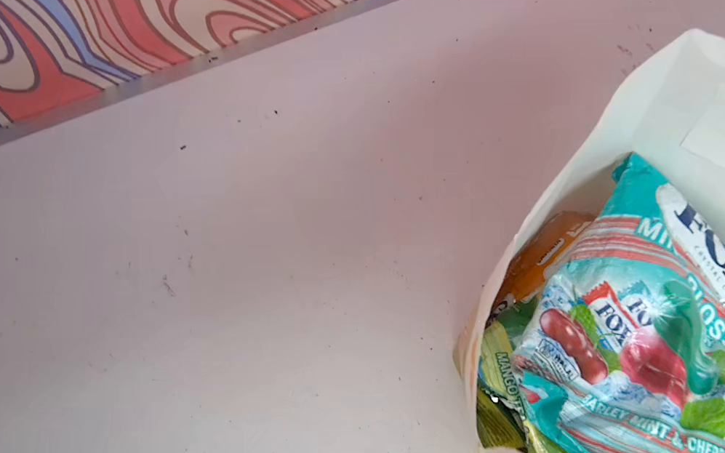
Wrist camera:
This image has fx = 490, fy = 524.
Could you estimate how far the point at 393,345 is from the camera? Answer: Estimated at 42.0 cm.
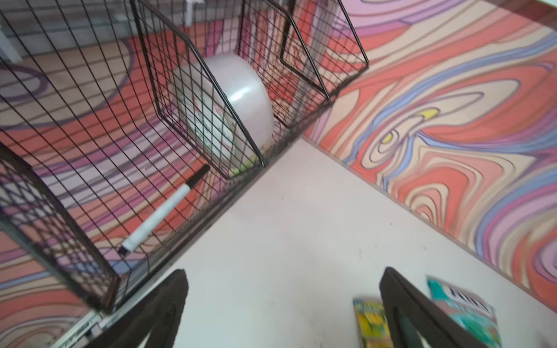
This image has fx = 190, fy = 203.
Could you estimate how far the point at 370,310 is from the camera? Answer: Estimated at 38.2 cm.
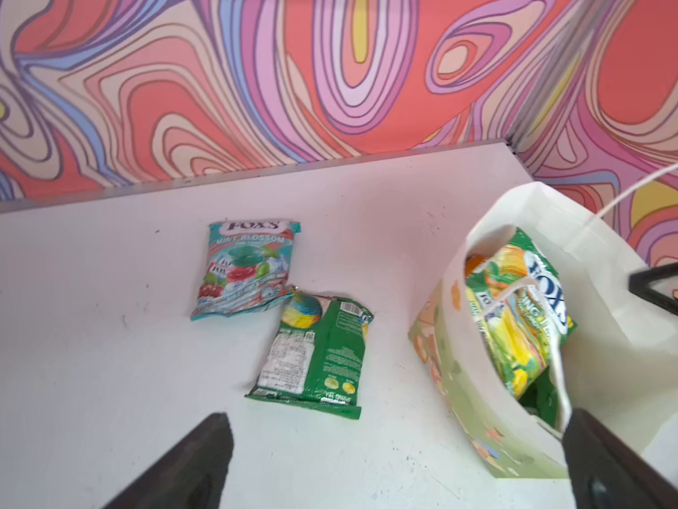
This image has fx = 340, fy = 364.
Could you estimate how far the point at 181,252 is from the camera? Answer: Estimated at 54.9 cm.
